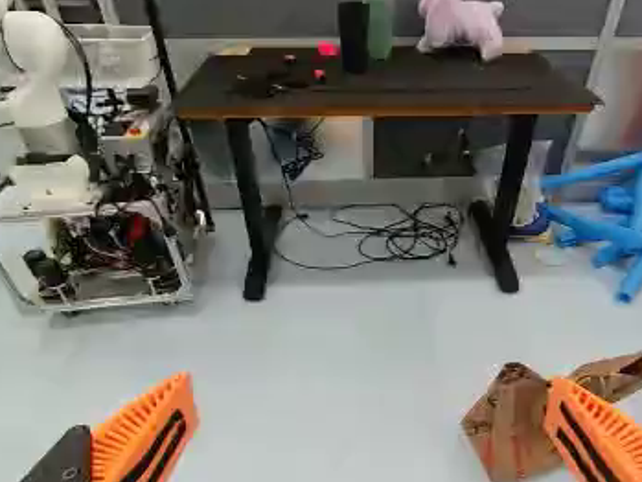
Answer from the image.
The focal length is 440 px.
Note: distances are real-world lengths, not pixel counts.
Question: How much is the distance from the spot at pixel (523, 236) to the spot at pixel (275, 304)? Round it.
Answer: Roughly 1.0 metres.

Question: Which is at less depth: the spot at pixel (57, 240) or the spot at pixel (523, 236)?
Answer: It looks like the spot at pixel (57, 240) is nearer.

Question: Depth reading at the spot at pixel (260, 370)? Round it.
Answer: 1.3 metres or so.

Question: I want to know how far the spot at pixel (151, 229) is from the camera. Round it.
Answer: The spot at pixel (151, 229) sits about 1.4 metres away.

